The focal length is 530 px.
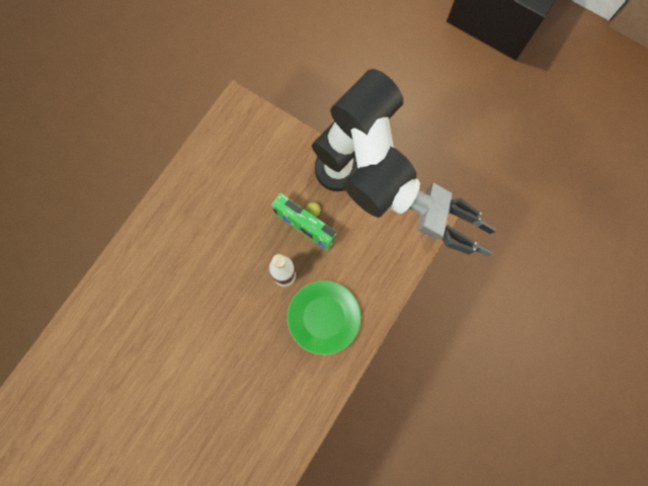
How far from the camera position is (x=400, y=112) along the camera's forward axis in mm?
2539

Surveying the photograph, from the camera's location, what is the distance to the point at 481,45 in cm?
262.3

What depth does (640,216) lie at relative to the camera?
244.2 centimetres

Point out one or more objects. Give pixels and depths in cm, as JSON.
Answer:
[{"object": "box", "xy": [304, 222], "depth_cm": 141.4}, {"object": "bottle", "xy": [282, 270], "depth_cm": 130.3}, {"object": "plate", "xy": [324, 317], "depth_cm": 145.0}]

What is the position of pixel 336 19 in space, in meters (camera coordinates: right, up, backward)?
(0.063, 1.119, -2.644)

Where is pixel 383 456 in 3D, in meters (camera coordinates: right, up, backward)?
(0.247, -0.890, -2.203)

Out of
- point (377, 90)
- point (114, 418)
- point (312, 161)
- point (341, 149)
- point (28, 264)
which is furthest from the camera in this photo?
point (28, 264)

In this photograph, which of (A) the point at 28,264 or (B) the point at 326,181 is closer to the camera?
(B) the point at 326,181

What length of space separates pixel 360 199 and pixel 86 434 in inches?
37.87

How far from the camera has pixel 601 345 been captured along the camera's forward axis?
7.586ft

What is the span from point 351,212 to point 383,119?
0.498 metres

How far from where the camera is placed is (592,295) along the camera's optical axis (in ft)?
7.742

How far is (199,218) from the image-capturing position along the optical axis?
1510mm

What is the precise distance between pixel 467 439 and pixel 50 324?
5.491 ft

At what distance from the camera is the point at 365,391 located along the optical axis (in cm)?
225.8

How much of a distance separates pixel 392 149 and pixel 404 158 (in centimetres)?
3.1

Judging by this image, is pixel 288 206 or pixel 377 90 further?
pixel 288 206

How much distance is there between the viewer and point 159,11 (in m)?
2.641
